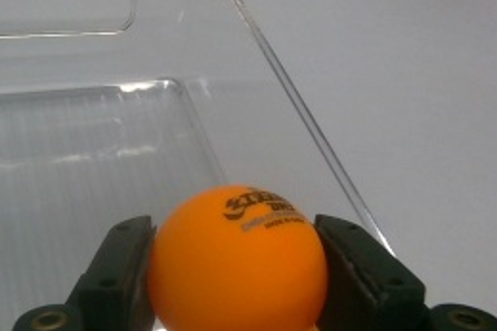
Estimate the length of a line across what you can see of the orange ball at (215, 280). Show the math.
Physical size ≈ 3.7 cm
Edge pixels: (150, 272), (326, 295)
Size in pixels = √((326 - 150)² + (295 - 272)²) = 177 px
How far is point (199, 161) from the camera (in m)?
0.232
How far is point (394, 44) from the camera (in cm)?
33.6
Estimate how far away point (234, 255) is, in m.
0.071
